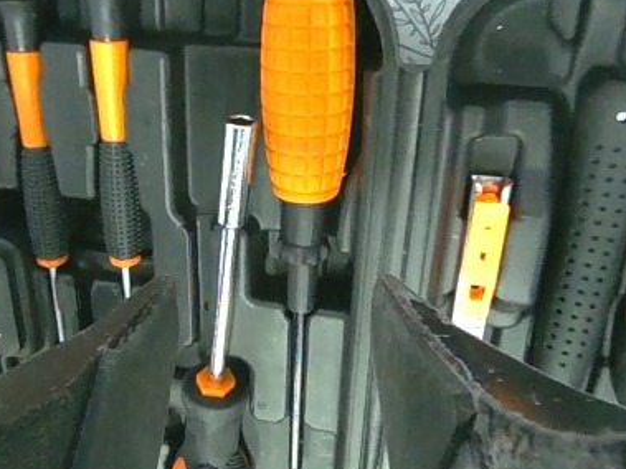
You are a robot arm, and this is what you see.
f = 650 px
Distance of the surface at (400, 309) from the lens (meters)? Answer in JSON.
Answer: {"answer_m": 0.118}
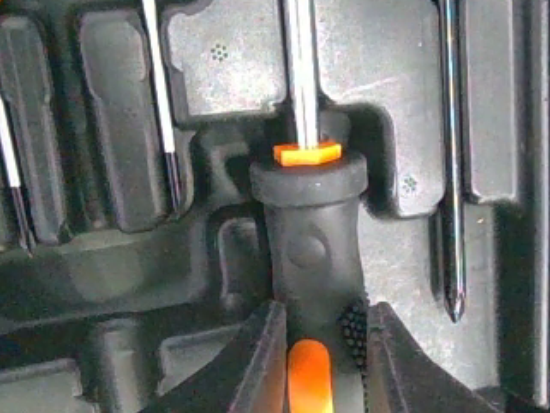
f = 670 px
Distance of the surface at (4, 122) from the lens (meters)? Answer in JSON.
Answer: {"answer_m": 0.125}
